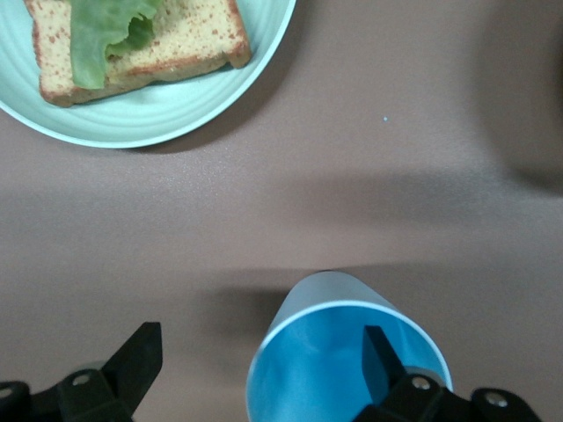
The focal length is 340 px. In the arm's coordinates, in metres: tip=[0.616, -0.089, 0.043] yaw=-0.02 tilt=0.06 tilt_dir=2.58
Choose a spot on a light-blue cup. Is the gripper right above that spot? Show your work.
Light-blue cup: at (305, 377)
Spot straight below the gripper: (262, 343)
Gap right in the image ≈ 0.021 m
Gap up in the image ≈ -0.030 m
Image right, in the arm's axes = (cos(yaw), sin(yaw)) = (cos(-0.02), sin(-0.02)) = (1.000, -0.020)
Image up, in the arm's axes = (-sin(yaw), cos(yaw)) = (0.020, 1.000)
Move = gap right · image right + gap up · image up = 0.021 · (1.000, -0.020) + (-0.030) · (0.020, 1.000) = (0.020, -0.030) m
Goal = tip + move = (0.616, -0.089) + (0.020, -0.030) = (0.636, -0.119) m
Length of the move = √(0.020² + (-0.030)²) = 0.036 m
Lined up (within 0.02 m)? 0.036 ≥ 0.02, so no
